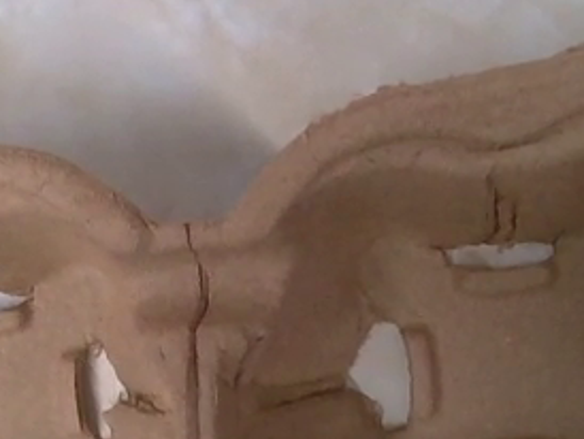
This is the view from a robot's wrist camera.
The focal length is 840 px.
Nearer to camera: pixel (465, 133), or pixel (393, 45)?
Pixel (465, 133), I think.
Find the distance between the pulp carrier at pixel (205, 371) and the cup carrier at pixel (248, 393).
Close to 14 millimetres.
Tell me how far it is between pixel (393, 45) and pixel (50, 388).
Looks like 107 millimetres.
